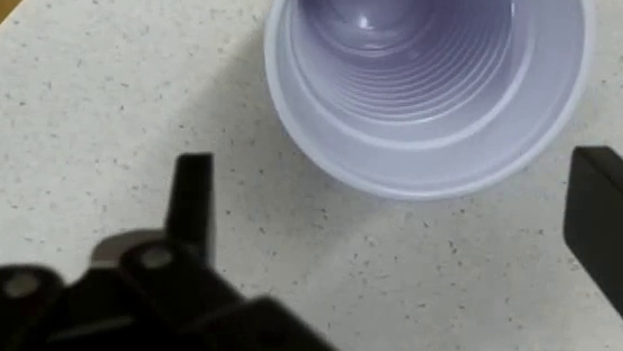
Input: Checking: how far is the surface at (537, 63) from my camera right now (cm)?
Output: 26.3 centimetres.
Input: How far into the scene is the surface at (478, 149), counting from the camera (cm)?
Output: 27.5 centimetres.
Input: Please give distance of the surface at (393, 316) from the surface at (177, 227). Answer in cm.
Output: 29.9 centimetres.
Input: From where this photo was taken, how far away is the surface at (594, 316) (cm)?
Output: 42.5 centimetres.
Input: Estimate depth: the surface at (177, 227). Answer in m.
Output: 0.131 metres.
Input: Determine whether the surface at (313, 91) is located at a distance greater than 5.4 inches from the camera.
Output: Yep.
